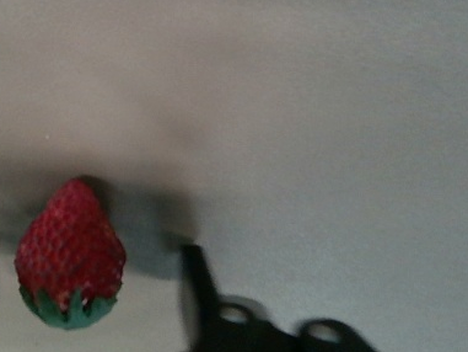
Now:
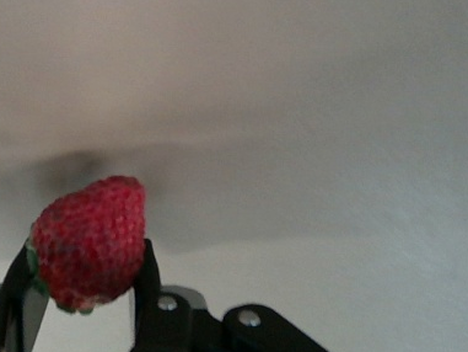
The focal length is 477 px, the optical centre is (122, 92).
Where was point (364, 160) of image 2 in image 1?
out of view
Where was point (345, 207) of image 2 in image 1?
out of view
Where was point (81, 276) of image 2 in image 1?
moved
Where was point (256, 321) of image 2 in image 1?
on the gripper
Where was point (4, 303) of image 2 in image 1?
on the gripper
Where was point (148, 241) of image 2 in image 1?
on the gripper
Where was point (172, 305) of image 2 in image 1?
on the gripper
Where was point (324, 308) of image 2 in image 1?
out of view
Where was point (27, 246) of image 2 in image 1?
on the gripper
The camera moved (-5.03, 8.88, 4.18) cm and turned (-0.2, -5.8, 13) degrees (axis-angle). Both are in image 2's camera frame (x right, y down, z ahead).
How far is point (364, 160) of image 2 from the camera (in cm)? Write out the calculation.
Same point in image 1: out of view, so can't triangulate
Depth ~ 15.4 cm
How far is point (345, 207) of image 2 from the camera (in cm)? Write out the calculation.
Same point in image 1: out of view, so can't triangulate
Depth ~ 16.5 cm
